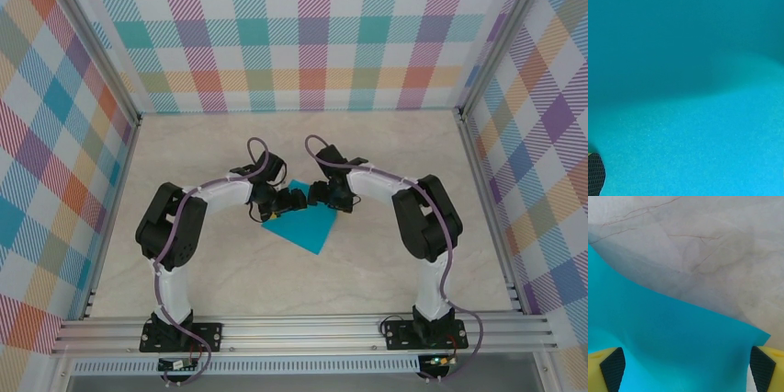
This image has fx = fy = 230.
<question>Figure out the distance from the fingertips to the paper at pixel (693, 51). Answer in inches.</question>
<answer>1.8 inches</answer>
